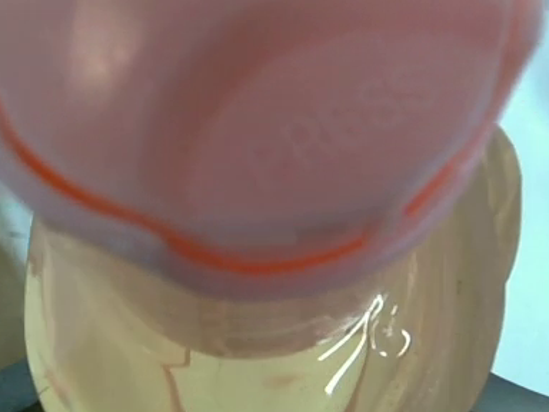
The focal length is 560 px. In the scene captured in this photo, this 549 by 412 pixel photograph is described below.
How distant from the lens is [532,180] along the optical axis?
532 mm

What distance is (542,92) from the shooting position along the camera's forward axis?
593 mm

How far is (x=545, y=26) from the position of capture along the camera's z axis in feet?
2.122

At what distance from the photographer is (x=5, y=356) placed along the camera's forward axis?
1.098 ft

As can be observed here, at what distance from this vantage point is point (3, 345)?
0.337 metres

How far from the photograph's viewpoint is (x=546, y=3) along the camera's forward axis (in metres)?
0.655

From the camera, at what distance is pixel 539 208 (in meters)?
0.518

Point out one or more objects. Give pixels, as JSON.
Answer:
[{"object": "orange bottle", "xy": [262, 411]}]

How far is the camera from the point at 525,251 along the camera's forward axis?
493 mm
